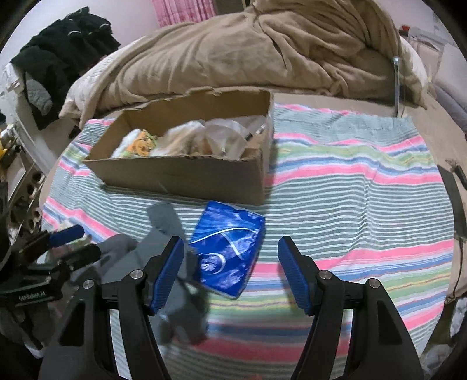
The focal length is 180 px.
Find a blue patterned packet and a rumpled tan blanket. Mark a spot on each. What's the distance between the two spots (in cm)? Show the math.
Blue patterned packet: pixel (229, 251), depth ≈ 14.1 cm
Rumpled tan blanket: pixel (248, 49), depth ≈ 33.5 cm
Difference in the image plane ≈ 39.6 cm
Depth difference = 33.5 − 14.1 = 19.4 cm
Total distance = √(difference in the image plane² + depth difference²) = √(39.6² + 19.4²) = 44.1 cm
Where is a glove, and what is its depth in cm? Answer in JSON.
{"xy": [163, 228], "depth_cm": 16.6}
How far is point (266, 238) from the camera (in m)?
0.158
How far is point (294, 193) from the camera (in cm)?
17.1
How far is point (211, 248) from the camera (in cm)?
14.5
